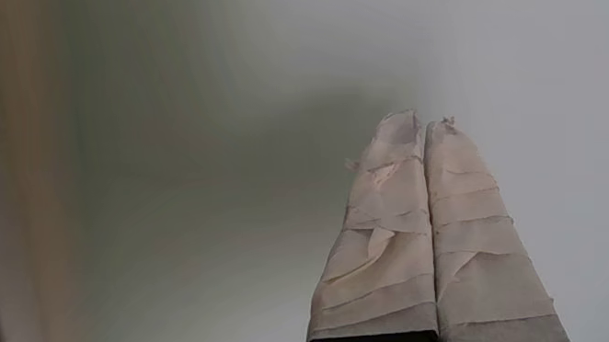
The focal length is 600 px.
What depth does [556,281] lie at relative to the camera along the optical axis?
0.258m

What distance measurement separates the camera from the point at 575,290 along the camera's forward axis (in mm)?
264

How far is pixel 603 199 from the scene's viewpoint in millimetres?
231

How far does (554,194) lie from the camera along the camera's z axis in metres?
0.226

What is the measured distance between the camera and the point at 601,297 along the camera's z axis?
0.889 ft
